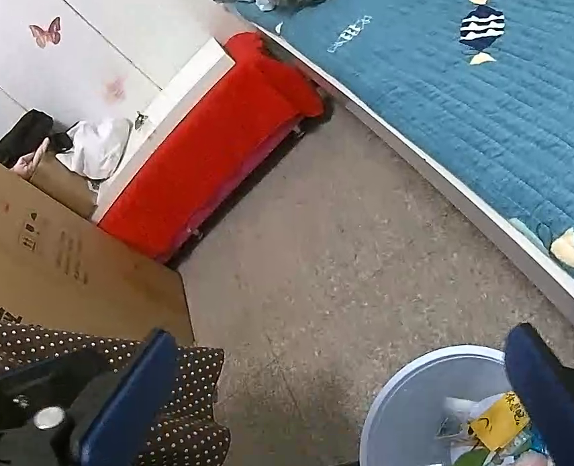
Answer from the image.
d_depth(pixel (37, 50), pixel (479, 99)): 31 inches
measured depth of pixel (256, 338): 42 inches
pixel (368, 50) minus pixel (119, 382) depth: 20 inches
